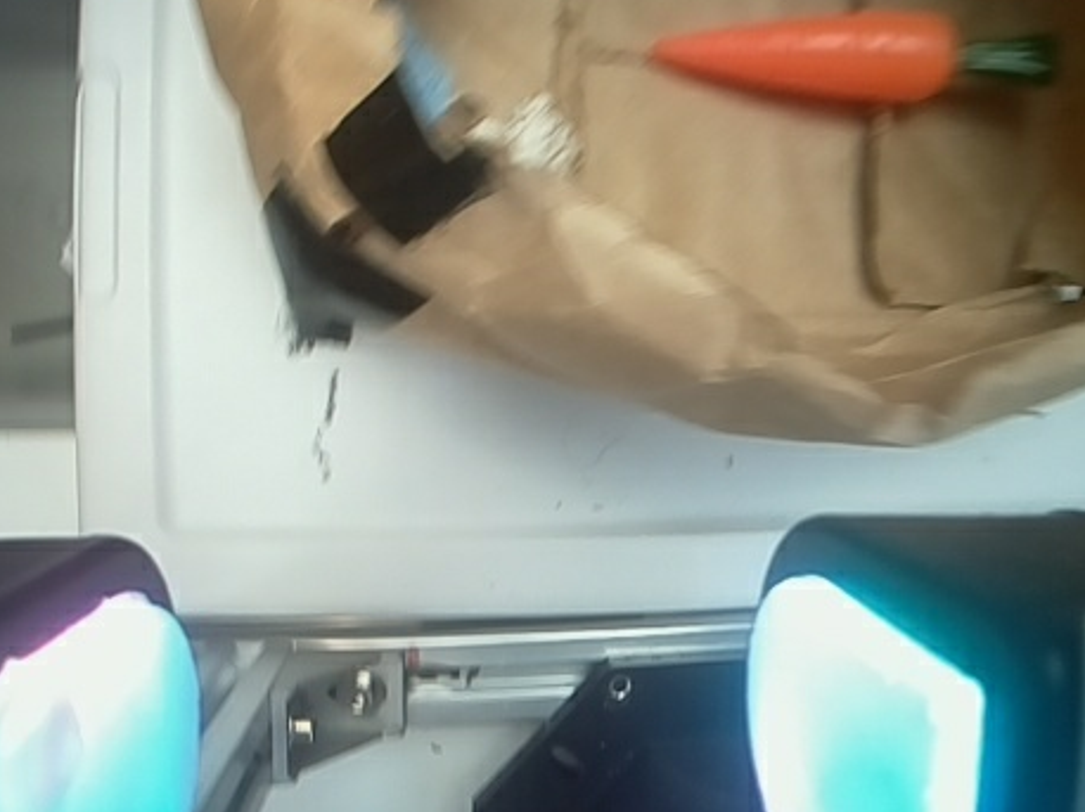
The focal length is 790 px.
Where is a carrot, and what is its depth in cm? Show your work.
Location: (875, 55)
Edges: (652, 56), (1055, 56)
Apparent size = 1055 - 652 = 403 px
Actual size: about 12.7 cm
Depth = focal length * actual size / apparent size = 790 * 12.7 / 403 = 24.9 cm
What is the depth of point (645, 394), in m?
0.158
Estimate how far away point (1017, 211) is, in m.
0.259
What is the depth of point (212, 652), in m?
0.253
